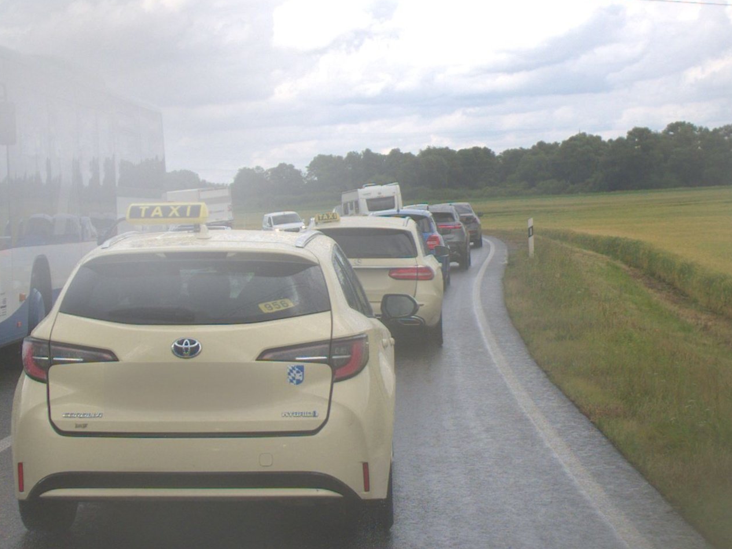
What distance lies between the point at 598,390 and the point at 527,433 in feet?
10.1

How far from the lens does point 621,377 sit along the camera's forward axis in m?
18.0

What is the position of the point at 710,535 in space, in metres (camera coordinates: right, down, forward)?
(1.65, 1.24, 9.59)

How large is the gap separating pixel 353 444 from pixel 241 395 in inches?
20.2

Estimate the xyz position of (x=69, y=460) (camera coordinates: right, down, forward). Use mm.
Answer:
(-1238, 772, 8264)

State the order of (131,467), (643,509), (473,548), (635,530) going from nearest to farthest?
(131,467) → (473,548) → (635,530) → (643,509)

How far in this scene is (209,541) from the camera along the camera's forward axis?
28.8ft

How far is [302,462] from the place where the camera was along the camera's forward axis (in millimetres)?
8205

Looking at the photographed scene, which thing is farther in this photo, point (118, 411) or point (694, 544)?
point (694, 544)

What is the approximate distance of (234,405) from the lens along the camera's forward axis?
27.3 ft

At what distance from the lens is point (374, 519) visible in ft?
27.4

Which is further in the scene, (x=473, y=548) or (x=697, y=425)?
(x=697, y=425)

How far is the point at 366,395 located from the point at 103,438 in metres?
1.12

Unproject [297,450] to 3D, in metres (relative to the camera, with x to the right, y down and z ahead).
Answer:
(-0.28, 0.72, 8.20)

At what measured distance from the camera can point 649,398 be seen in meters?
16.2

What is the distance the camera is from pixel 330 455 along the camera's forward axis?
27.0ft

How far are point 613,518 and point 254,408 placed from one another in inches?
99.4

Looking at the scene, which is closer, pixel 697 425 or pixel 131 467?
pixel 131 467

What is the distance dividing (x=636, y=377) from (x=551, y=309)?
437 inches

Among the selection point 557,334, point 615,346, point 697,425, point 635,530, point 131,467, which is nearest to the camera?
point 131,467

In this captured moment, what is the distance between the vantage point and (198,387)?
8258 millimetres

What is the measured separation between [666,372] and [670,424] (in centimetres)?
397

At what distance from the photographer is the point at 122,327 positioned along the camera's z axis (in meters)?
8.44
